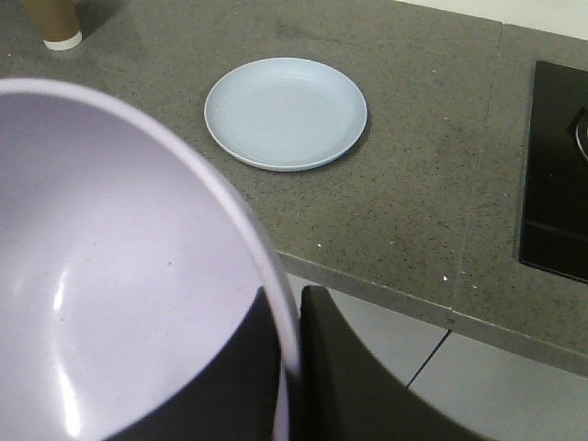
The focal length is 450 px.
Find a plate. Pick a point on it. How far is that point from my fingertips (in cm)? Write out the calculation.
Where the fingertips would meet: pixel (294, 318), depth ≈ 12.0 cm
Plate: pixel (280, 114), depth ≈ 64.8 cm
Ahead = object depth - fingertip depth = 64.8 - 12.0 = 52.8 cm
Right of the fingertips ≈ -1.9 cm
Down from the fingertips ≈ -15.9 cm
Distance = √(ahead² + right² + down²) = √(52.8² + (-1.9)² + (-15.9)²) = 55.2 cm
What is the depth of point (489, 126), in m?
0.643
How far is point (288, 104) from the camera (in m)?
0.659
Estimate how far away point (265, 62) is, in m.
0.684
